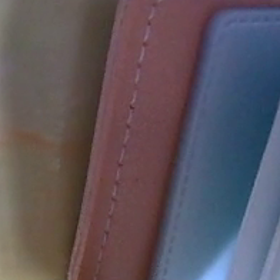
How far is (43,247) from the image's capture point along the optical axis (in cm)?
8.6

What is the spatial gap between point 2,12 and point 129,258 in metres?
0.04

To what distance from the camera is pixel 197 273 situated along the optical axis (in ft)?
0.32

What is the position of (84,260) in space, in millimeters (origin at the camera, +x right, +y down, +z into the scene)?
(-9, 19, 87)

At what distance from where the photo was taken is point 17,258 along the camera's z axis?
8.4 cm

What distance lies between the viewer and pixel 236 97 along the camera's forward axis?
8.6 cm

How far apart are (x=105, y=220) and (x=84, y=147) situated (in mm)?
12

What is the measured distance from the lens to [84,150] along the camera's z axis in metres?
0.08

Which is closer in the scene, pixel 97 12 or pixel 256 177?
pixel 97 12

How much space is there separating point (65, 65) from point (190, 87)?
0.02 meters

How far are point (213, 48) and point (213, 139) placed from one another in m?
0.01

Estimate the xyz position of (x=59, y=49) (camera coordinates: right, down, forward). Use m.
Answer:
(-0.011, -0.012, 0.072)

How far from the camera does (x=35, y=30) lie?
0.07 metres

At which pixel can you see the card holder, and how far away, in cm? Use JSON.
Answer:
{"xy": [132, 144], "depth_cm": 8.2}

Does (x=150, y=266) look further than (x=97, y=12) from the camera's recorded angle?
Yes

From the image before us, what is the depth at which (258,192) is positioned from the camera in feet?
0.32

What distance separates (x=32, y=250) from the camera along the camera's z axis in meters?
0.09
